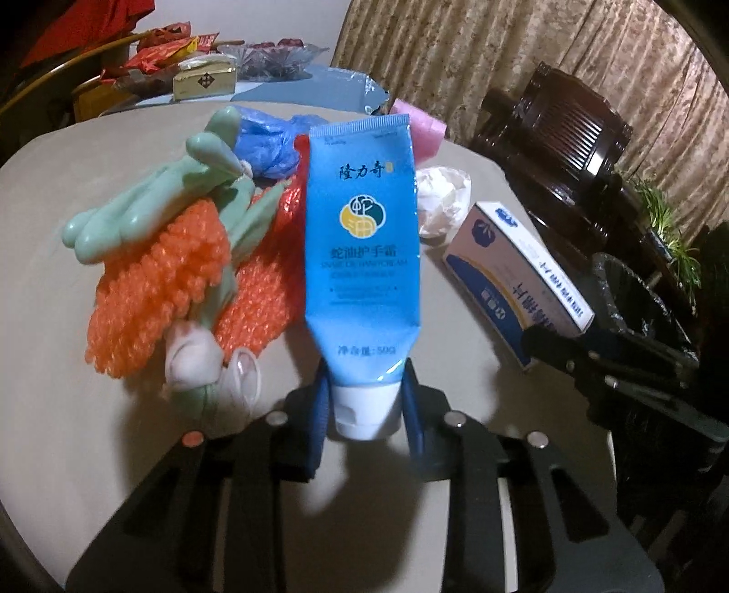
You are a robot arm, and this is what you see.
**Need the farther of point (179,298) and point (347,377) from the camera.**
point (347,377)

**How far off is point (435,114) from point (173,439)? Give it in inches. Roughly is fine.**
90 inches

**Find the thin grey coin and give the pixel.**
no thin grey coin in this image

**Say which is more distant from the camera: point (565,100) or the blue tube.**
point (565,100)

